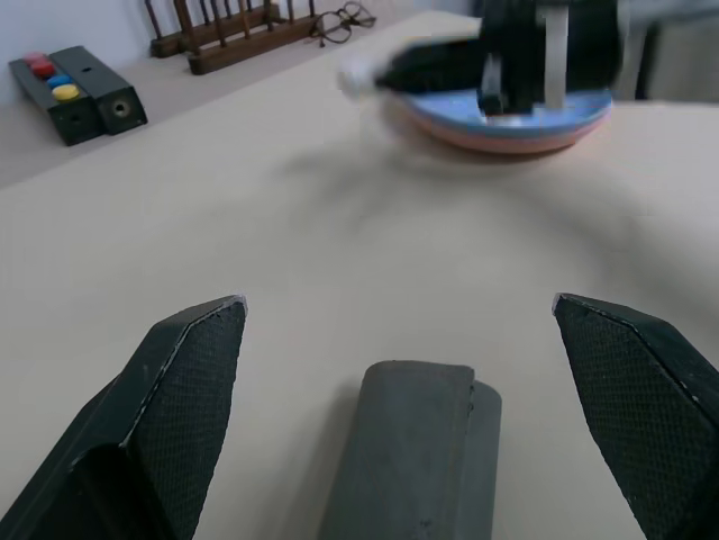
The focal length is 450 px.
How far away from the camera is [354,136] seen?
16.04 inches

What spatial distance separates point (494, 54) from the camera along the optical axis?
242mm

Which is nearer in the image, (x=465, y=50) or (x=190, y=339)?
(x=190, y=339)

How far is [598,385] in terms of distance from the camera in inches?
3.30

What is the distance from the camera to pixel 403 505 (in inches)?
5.91

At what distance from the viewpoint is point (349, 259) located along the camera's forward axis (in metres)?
0.29

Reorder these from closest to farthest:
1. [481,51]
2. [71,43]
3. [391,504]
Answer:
[391,504]
[481,51]
[71,43]

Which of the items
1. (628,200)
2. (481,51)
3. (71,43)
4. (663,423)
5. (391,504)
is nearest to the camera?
(663,423)

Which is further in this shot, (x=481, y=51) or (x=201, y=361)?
(x=481, y=51)

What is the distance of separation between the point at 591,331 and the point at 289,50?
24.52 inches

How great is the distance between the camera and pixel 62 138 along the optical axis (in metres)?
0.43

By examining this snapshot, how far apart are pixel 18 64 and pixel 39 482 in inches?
24.92

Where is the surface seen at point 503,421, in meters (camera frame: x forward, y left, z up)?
(0.207, -0.068, -0.070)

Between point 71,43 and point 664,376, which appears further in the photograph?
point 71,43

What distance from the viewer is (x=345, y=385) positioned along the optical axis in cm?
22.4

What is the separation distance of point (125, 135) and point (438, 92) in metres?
0.33

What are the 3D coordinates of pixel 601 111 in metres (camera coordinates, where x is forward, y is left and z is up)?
(0.356, -0.197, 0.131)

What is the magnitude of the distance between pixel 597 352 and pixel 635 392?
1.3cm

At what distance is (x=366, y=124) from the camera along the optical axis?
42.4 centimetres

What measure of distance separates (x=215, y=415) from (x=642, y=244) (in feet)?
0.98

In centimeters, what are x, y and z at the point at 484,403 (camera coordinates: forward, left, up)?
(18.5, -5.3, -5.5)

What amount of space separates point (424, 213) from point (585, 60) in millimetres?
135

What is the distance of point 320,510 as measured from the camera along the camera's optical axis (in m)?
0.18
